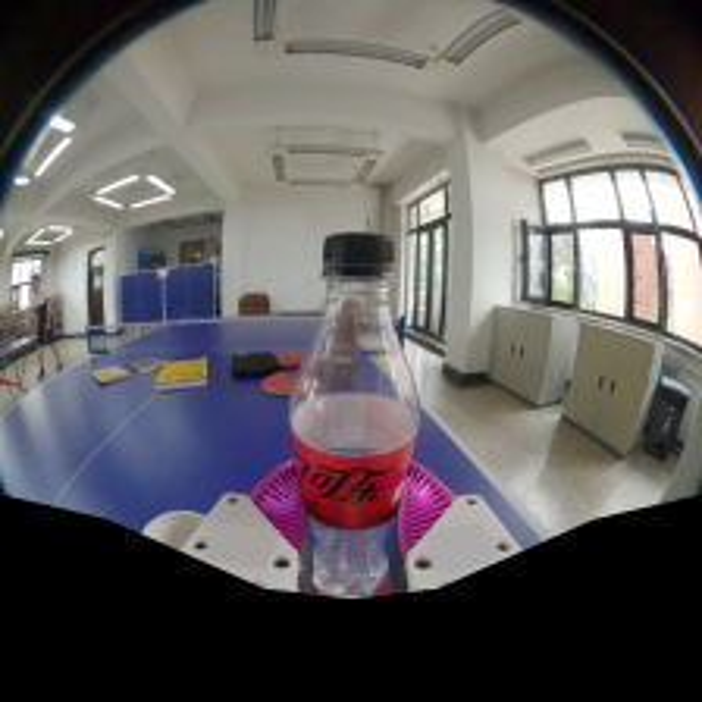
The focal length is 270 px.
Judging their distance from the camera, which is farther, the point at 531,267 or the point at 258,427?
the point at 531,267

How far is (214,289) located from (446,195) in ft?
17.335

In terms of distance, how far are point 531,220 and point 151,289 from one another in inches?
311.67

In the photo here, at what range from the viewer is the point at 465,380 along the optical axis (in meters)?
3.027

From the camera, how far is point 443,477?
0.382 meters

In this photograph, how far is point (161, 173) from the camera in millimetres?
3628

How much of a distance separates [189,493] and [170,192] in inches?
243.82

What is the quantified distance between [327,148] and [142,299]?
18.548ft

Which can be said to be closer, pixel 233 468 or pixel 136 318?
pixel 233 468

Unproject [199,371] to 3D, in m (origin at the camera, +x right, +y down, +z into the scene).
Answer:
(-0.504, 0.070, 0.806)

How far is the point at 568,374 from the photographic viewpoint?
2.212 meters

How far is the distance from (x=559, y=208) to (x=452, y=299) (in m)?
2.290

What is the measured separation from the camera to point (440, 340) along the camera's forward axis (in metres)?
4.640

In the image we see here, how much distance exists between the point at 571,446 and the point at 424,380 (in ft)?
6.206

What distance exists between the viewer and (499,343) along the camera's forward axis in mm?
2818

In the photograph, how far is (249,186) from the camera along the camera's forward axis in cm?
540.8

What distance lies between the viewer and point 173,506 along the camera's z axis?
0.892ft

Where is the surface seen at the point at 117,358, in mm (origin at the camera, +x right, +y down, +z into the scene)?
(-1117, 42, 937)

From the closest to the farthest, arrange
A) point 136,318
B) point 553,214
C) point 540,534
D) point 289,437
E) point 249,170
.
point 540,534
point 289,437
point 553,214
point 249,170
point 136,318

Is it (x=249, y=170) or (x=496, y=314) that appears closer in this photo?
(x=496, y=314)

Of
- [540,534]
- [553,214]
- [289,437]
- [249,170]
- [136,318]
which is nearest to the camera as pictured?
[540,534]

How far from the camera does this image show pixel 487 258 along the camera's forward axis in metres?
2.732

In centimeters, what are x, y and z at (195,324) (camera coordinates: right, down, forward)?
(-129.5, -21.4, 201.6)
